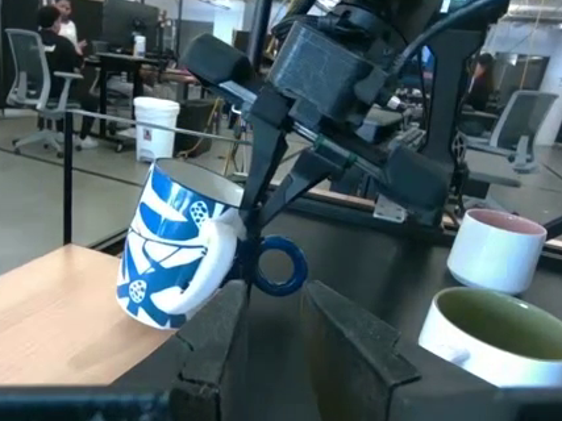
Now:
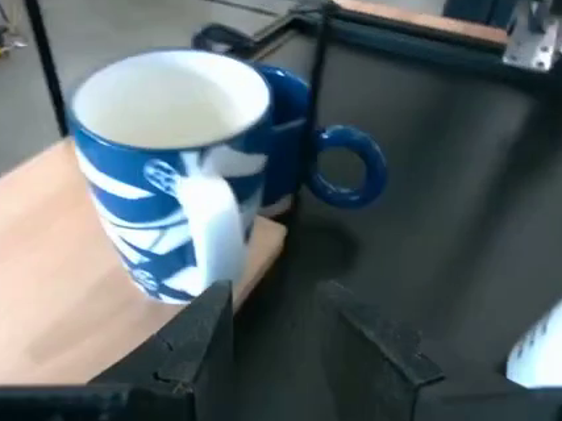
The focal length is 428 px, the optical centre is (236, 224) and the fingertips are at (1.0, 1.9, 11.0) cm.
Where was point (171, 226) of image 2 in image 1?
[188, 248]
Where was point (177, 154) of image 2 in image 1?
[213, 202]
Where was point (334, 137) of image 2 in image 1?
[271, 242]
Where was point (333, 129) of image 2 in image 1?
[270, 236]
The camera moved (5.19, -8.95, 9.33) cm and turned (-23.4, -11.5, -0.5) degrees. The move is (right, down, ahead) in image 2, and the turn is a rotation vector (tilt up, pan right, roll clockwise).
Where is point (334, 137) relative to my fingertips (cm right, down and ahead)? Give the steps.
Same point in image 1: (271, 242)
Lens distortion: small
With the camera's turn undone = (271, 242) rotated by (23.4, 11.5, 0.5) degrees = (368, 57)
Parallax in y = 57 - 137 = -80 px
Pixels from centre = 57 - 224 = -167 px
Depth = (focal length * move down - pixels from centre * move ahead) / parallax = (428 * (-8.95) - (-167) * 9.33) / (-80) = (-3830.6 - (-1558.11)) / (-80) = -2272.49 / (-80) = 28.4 cm
Right of the camera = (x - centre x) * depth / focal length = (334 - 236) * 28.4 / 428 = 6.5 cm
Down from the camera = (y - centre y) * depth / focal length = (137 - 224) * 28.4 / 428 = -5.8 cm
Offset = (right, down, depth) - fingertips = (6.5, -5.8, 28.4) - (1.0, 1.9, 11.0) = (5.5, -7.7, 17.4) cm
Would closing now pinch that exact spot? no
